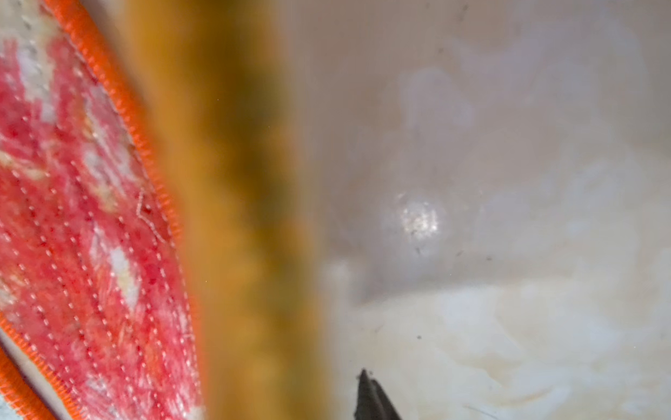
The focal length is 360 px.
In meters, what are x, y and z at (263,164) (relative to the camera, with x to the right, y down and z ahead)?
(-0.019, -0.011, 0.092)

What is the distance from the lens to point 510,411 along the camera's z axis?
0.139 meters

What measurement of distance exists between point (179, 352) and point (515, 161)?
11.2cm

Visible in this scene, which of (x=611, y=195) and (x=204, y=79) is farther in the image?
(x=611, y=195)

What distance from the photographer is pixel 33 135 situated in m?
0.083

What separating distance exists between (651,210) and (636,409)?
0.075m

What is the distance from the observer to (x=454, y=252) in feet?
0.358

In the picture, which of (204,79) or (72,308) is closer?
(204,79)

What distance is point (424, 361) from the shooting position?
0.416 feet

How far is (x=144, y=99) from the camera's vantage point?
0.084m

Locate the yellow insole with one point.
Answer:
(223,165)

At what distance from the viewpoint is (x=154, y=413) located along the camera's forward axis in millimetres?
127

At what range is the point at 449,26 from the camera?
0.275 ft

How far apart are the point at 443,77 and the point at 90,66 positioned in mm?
82

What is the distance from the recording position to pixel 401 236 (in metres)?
0.106

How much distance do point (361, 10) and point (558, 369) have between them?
0.407ft

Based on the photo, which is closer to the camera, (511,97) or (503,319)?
(511,97)

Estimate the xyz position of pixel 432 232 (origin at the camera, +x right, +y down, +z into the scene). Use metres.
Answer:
(0.026, 0.006, 0.106)
